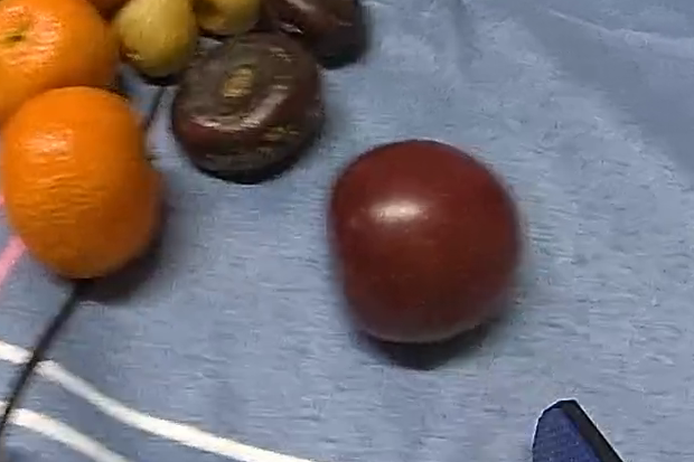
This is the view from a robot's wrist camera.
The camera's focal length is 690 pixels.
Query: Cutting the print down the middle and keeping only the right piece, would you still have most of the orange at (x=78, y=185)? Return JSON.
Result: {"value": "no"}
Query: Which thirds line would the orange at (x=78, y=185) have to cross the centre of the frame to reach: right or left? Return JSON.
Result: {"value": "right"}
